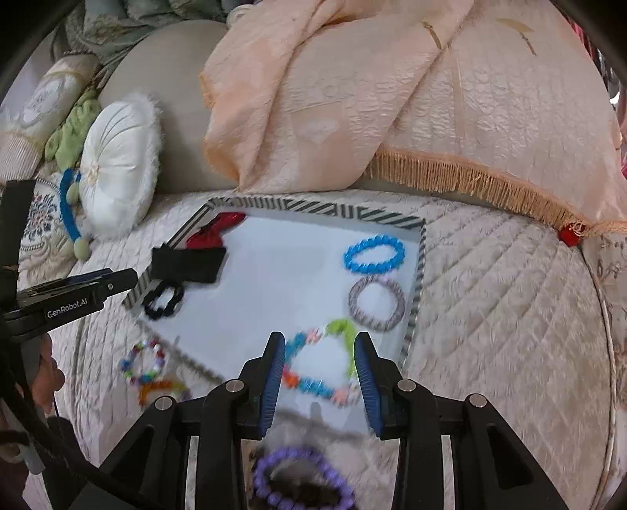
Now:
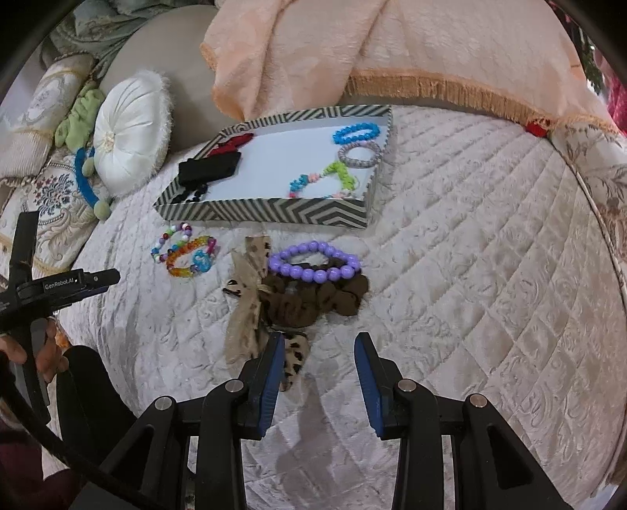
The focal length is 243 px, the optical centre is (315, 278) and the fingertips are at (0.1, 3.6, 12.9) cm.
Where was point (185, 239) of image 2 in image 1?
[156, 371]
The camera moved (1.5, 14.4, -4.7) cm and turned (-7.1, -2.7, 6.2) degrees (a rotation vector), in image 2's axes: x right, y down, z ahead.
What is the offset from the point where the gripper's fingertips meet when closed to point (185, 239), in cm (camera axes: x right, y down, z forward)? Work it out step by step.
Same point in image 1: (156, 371)
Lens distortion: too large to triangulate
Depth: about 27.9 cm
Right of the camera: about -16.9 cm
Down from the camera: about -5.0 cm
From the fingertips = (right, down, depth) - fingertips = (-16.9, -5.0, 27.9) - (0.1, 3.6, 12.9) = (-17.0, -8.6, 15.0) cm
Between the fingers? no
